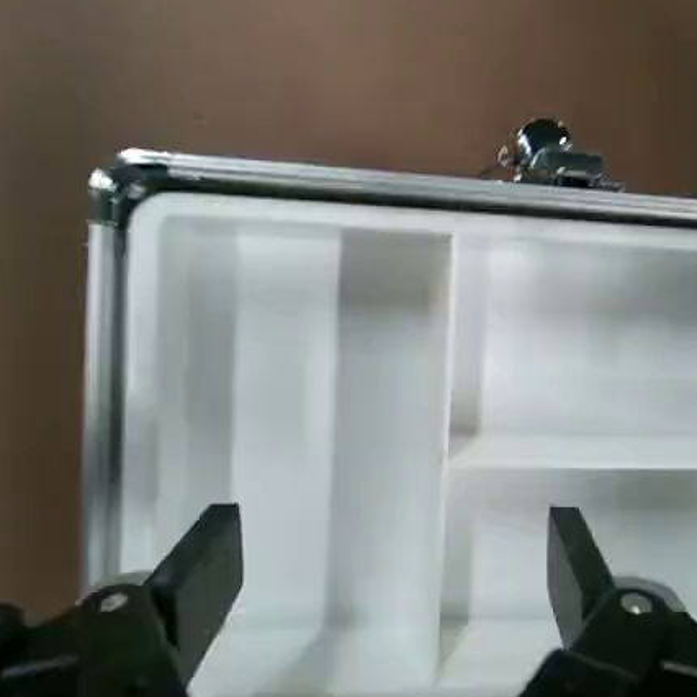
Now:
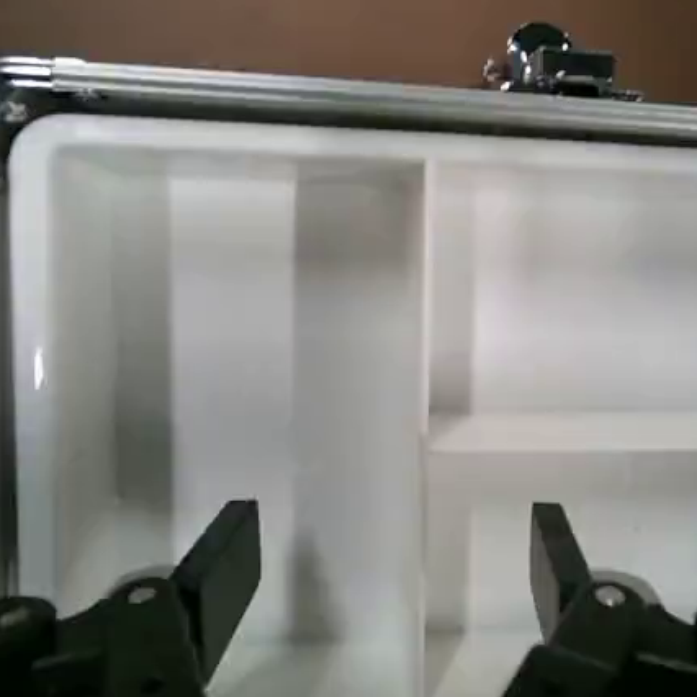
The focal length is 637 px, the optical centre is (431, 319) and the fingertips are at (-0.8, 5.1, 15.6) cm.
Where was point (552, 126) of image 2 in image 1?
[551, 210]
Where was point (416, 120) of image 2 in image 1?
[444, 202]
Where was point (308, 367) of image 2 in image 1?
[344, 388]
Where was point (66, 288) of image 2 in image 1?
[165, 328]
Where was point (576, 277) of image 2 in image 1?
[569, 320]
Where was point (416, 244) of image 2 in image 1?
[441, 296]
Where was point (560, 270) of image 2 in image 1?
[555, 314]
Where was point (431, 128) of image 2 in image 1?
[455, 208]
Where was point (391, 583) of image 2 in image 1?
[410, 577]
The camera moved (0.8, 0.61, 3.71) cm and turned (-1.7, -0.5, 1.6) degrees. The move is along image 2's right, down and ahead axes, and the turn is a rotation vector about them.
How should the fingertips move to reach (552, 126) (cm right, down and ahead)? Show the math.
Match in image 1: (551, 210)
Lens distortion: small
With the camera's turn undone = (551, 210) rotated by (1.7, 0.5, -1.6) degrees = (554, 187)
Parallax in y = 187 - 126 = 61 px
Pixels from centre = 187 - 319 = -132 px
Depth = (focal length × move down - pixels from centre × move ahead) / parallax = (637 × 0.61 - (-132) × 3.71) / 61 = (388.57 - (-489.72)) / 61 = 878.29 / 61 = 14.4 cm
Right of the camera = (x - centre x) × depth / focal length = (552 - 431) × 14.4 / 637 = 2.7 cm
Down from the camera = (y - centre y) × depth / focal length = (126 - 319) × 14.4 / 637 = -4.4 cm
Offset = (right, down, depth) - fingertips = (2.7, -4.4, 14.4) - (-0.8, 5.1, 15.6) = (3.5, -9.5, -1.2) cm
If I closed now, would that point be between the fingertips? no
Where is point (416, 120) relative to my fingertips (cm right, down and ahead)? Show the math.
Match in image 1: (444, 202)
Lens distortion: small
With the camera's turn undone = (444, 202) rotated by (1.7, 0.5, -1.6) degrees = (446, 182)
Parallax in y = 182 - 120 = 62 px
Pixels from centre = 182 - 319 = -137 px
Depth = (focal length × move down - pixels from centre × move ahead) / parallax = (637 × 0.61 - (-137) × 3.71) / 62 = (388.57 - (-508.27)) / 62 = 896.84 / 62 = 14.5 cm
Right of the camera = (x - centre x) × depth / focal length = (416 - 431) × 14.5 / 637 = -0.3 cm
Down from the camera = (y - centre y) × depth / focal length = (120 - 319) × 14.5 / 637 = -4.5 cm
Offset = (right, down, depth) - fingertips = (-0.3, -4.5, 14.5) - (-0.8, 5.1, 15.6) = (0.5, -9.6, -1.1) cm
If I closed now, would that point be between the fingertips? no
